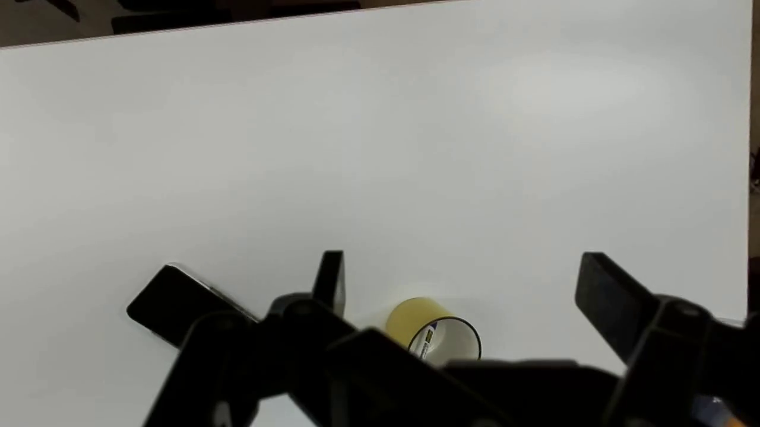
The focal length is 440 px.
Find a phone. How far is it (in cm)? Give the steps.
Location: (178, 298)
Opposite edges: (172, 344), (210, 286)
Size in the image = √((210 - 172)² + (344 - 286)²) = 69 px
True size ≈ 7.5 cm
Distance from the camera = focal length × true size / size in the image = 440 × 7.5 / 69 = 47.8 cm
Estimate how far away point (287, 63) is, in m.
0.48
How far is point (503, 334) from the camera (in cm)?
62.2
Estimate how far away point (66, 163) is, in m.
0.43
